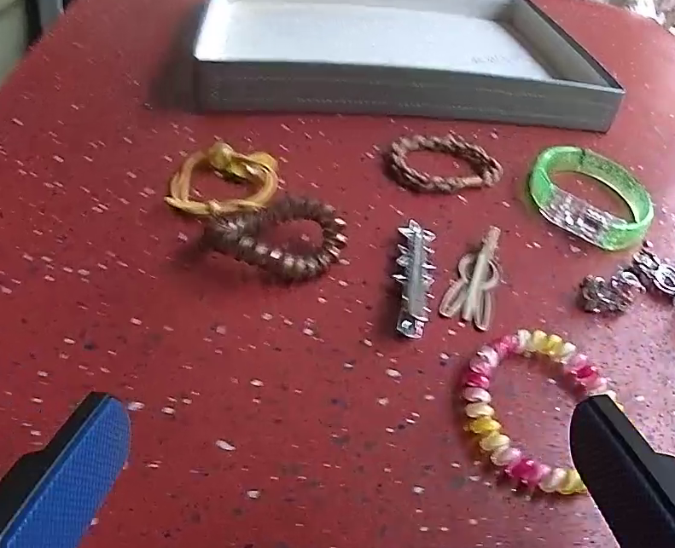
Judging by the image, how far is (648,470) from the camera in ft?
0.251

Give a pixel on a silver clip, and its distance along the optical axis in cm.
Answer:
[412,279], 21.6 cm

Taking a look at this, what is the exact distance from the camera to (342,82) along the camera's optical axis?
11.59 inches

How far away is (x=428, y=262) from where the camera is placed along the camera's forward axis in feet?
0.759

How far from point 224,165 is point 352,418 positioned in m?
0.147

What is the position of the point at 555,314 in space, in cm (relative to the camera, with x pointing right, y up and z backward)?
(9.7, -1.9, -22.0)

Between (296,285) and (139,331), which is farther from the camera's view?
(296,285)

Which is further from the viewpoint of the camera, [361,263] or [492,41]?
[492,41]

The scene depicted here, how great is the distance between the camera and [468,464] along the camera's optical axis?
0.562 ft

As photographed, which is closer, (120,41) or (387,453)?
(387,453)

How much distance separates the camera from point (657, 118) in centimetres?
37.4

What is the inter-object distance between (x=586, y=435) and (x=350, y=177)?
0.649ft

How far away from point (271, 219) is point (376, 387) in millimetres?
90

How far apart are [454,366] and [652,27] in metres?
0.663

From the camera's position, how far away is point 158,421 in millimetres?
173

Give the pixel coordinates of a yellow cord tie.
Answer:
(223, 181)

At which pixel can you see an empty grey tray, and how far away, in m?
(402, 106), 0.311 m

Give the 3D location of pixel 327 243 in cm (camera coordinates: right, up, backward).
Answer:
(-0.4, 1.3, -22.2)

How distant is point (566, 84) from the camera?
304mm

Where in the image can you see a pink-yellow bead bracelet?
(521,409)

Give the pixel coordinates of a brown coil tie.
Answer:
(276, 239)

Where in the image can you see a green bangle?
(591, 198)

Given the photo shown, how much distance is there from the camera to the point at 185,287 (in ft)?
0.701
